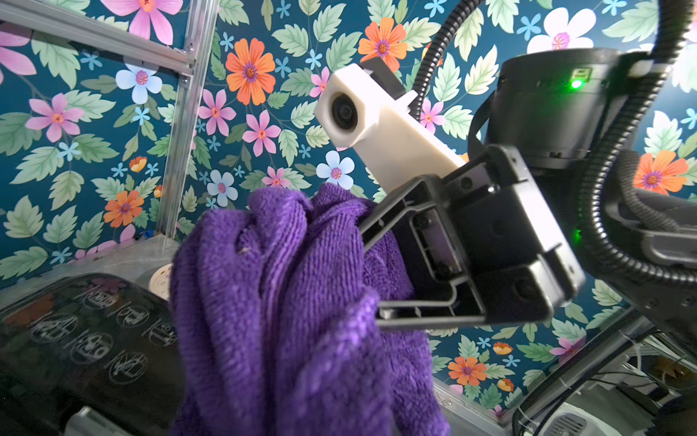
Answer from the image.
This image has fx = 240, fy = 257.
Estimate depth: the point at [388, 254]. In mm, please. Just the number.
=> 103
Depth to the point at [298, 395], please. In mm, please. Just the number.
=> 59
What is the distance between the camera and the point at [521, 103]? In mm, please. Just the number.
=> 136
Depth check: is the point at [392, 117] in front of the point at [85, 69] from the camera's point of view?
=> yes
